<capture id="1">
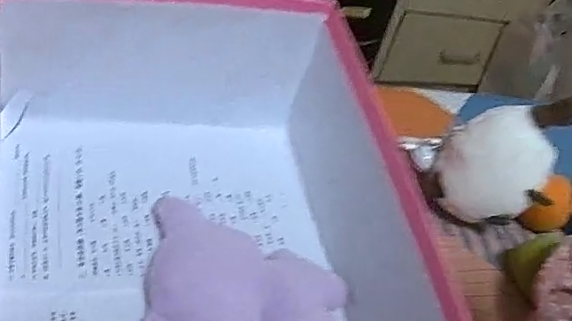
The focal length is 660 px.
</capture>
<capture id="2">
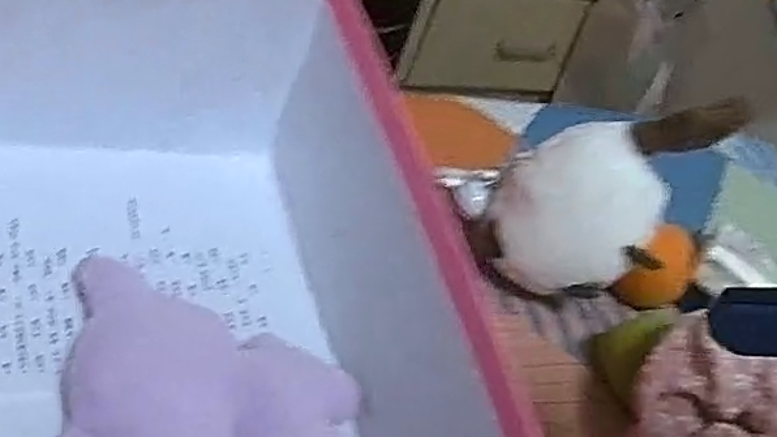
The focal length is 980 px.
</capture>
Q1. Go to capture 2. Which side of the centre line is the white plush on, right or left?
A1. Right

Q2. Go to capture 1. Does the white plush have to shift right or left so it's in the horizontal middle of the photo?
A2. Left

